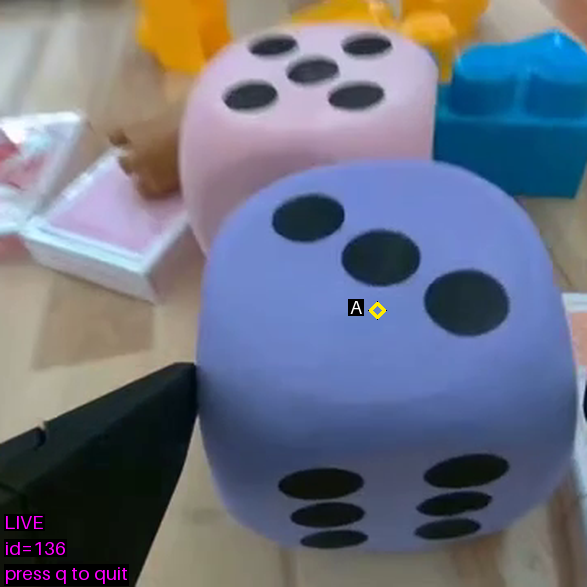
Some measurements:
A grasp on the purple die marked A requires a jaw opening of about 71 mm.
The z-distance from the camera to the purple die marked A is 98 mm.
